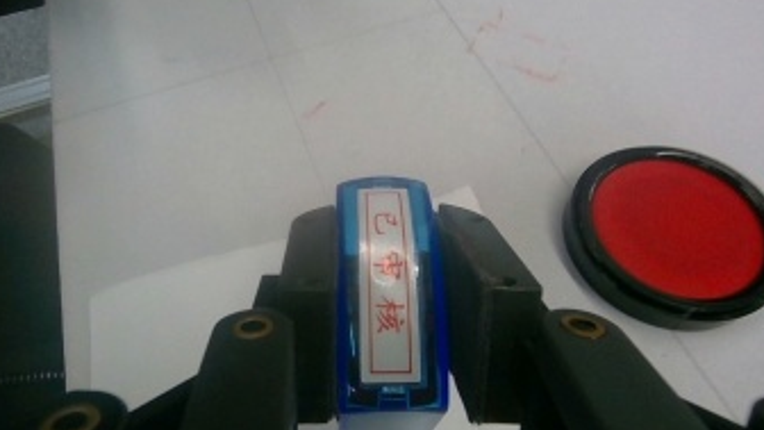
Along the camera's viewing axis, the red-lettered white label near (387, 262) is 8.9 cm out.
